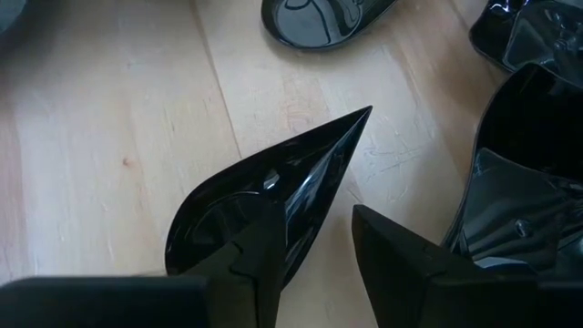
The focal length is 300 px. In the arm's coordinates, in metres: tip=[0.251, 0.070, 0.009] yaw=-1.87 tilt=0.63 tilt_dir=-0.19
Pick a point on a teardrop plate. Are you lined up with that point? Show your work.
Teardrop plate: at (305, 166)
Going straight down, the gripper lands at: (320, 216)
Offset right in the picture ≈ -0.006 m
Offset up in the picture ≈ 0.018 m
Picture right, in the arm's axes = (cos(yaw), sin(yaw)) = (cos(-1.87), sin(-1.87)) = (-0.295, -0.956)
Picture up, in the arm's axes = (-sin(yaw), cos(yaw)) = (0.956, -0.295)
Move = offset right × picture right + offset up × picture up = -0.006 × (-0.295, -0.956) + 0.018 × (0.956, -0.295) = (0.019, 0.000) m
Target = tip + move = (0.251, 0.070) + (0.019, 0.000) = (0.270, 0.070) m
Distance to move = √(0.019² + 0.000²) = 0.019 m
Lined up (within 0.02 m)? 0.019 < 0.02, so yes
